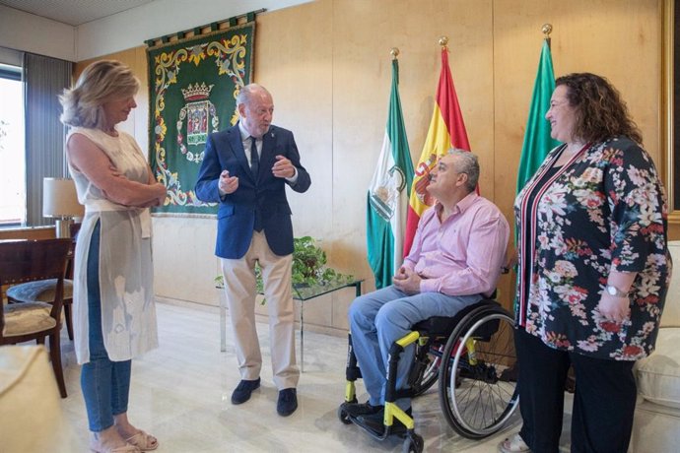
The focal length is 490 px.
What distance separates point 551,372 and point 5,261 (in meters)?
2.29

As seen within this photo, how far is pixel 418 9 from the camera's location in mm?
3041

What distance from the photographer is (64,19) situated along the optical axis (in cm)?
482

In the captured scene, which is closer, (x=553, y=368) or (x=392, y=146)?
(x=553, y=368)

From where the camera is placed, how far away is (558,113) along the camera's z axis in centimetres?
169

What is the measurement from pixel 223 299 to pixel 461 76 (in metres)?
1.99

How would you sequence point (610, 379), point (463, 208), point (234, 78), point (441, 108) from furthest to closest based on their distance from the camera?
point (234, 78) → point (441, 108) → point (463, 208) → point (610, 379)

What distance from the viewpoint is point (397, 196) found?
285 cm

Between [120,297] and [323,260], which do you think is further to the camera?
[323,260]

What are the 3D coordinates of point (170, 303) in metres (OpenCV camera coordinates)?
(-1.52, 0.69, 4.41)

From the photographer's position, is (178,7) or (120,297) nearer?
(120,297)

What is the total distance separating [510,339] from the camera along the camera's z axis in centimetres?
281

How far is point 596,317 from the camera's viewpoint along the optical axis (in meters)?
1.54

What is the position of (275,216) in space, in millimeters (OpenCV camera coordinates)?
(-305, -49, 2320)

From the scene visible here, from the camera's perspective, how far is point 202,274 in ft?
13.7

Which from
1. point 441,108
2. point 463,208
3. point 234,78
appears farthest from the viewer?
point 234,78

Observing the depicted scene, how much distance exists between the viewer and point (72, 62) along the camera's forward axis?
4996mm

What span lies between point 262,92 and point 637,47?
1.84m

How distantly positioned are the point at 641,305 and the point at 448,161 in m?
0.98

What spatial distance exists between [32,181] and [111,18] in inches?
68.6

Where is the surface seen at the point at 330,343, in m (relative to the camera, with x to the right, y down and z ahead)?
(-0.06, 0.78, 3.29)

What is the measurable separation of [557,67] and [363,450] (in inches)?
84.3

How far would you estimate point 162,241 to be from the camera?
4449 millimetres
